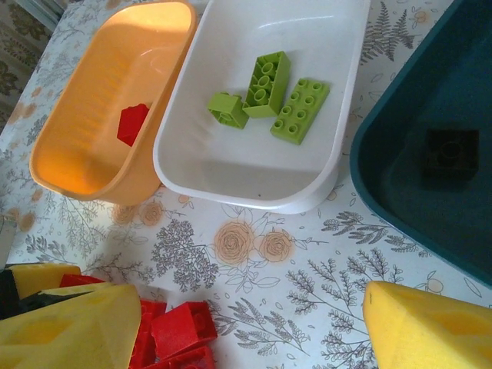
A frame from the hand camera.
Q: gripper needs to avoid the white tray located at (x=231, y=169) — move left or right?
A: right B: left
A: A
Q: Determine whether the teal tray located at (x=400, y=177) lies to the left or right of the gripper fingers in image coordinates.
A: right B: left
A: A
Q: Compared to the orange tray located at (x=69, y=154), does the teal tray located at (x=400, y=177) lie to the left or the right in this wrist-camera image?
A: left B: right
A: B
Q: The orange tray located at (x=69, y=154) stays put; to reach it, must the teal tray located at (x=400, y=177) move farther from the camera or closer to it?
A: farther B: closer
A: A
